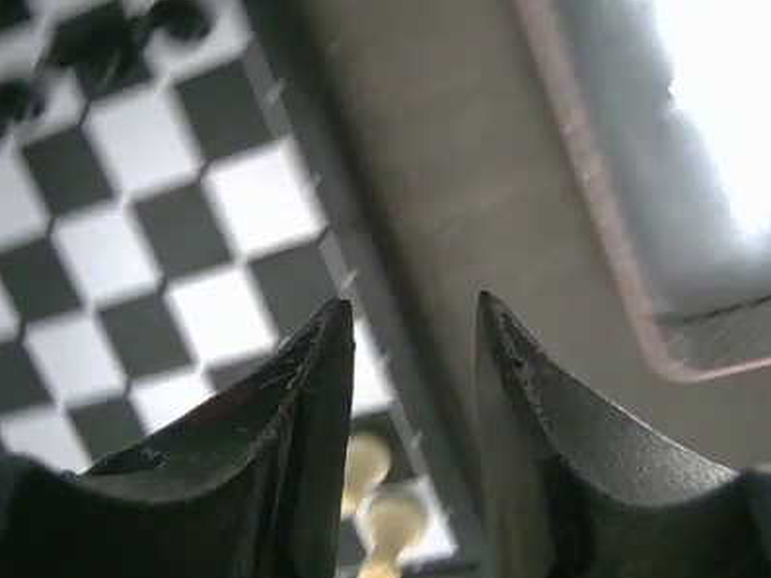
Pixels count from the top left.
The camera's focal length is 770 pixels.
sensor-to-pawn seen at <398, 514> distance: 29.8 cm
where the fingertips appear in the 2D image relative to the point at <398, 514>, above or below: above
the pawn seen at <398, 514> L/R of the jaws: left
